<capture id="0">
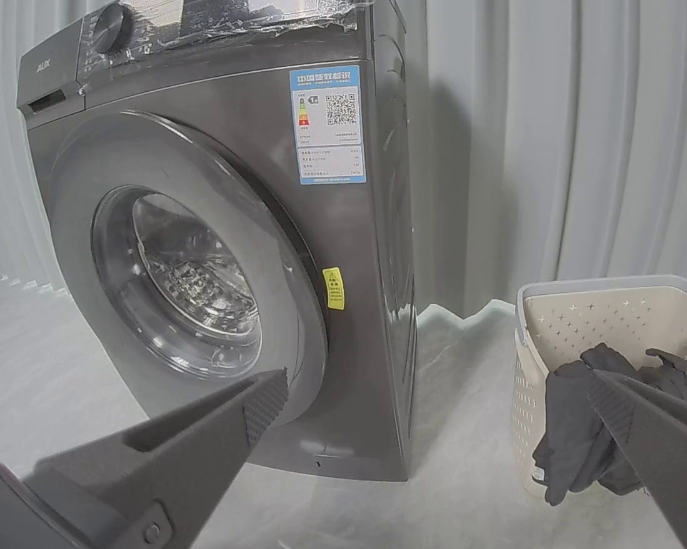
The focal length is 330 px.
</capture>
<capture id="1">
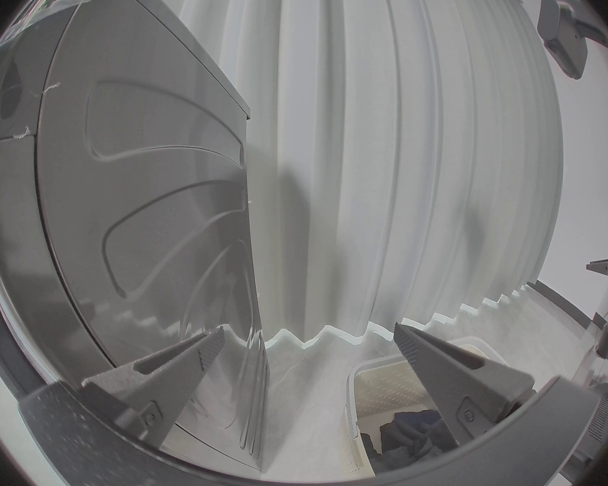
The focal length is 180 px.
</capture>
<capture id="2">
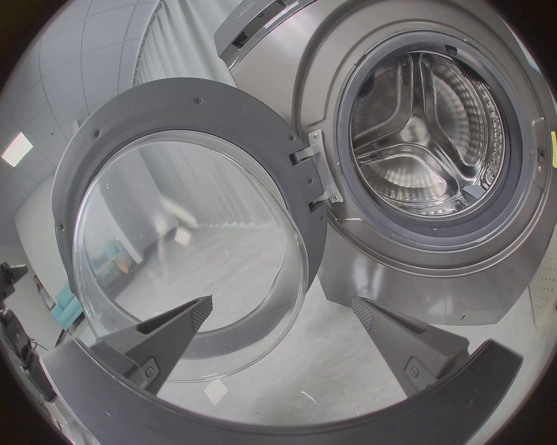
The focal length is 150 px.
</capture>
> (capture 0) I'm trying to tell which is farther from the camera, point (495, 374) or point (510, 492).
Point (495, 374).
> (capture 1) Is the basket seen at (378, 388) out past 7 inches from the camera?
Yes.
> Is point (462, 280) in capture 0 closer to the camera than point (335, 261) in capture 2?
No.
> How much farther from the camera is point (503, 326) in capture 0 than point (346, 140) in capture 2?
29.5 inches.
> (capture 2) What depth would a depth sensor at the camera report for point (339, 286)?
14.8 inches.
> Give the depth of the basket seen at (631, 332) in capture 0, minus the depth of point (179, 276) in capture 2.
-23.4 inches.
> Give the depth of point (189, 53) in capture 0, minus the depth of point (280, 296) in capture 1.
-17.0 inches.
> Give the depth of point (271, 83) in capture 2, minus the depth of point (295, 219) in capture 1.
-14.7 inches.
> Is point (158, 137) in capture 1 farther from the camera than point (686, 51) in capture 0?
No.
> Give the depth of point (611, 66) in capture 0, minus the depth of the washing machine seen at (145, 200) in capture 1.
16.4 inches.
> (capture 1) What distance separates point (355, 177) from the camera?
22.0 inches.
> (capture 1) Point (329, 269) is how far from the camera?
26.0 inches.
